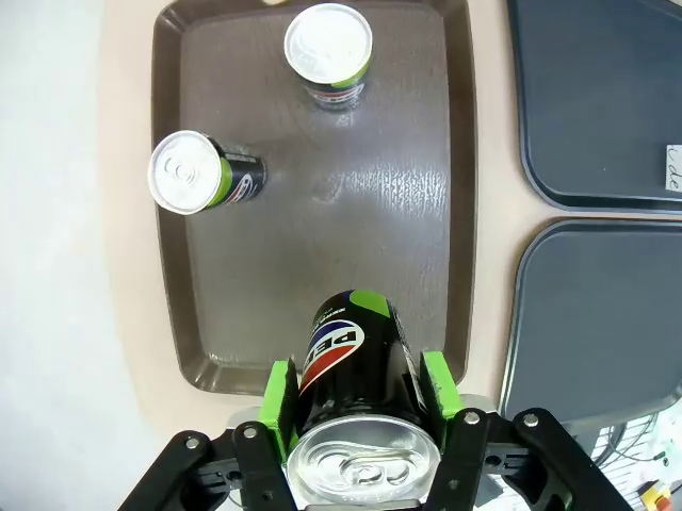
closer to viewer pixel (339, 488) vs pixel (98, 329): Pixel (339, 488)
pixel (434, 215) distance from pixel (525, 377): 212mm
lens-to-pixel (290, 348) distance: 380mm
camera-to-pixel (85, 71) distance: 319mm
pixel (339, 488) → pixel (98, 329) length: 410mm
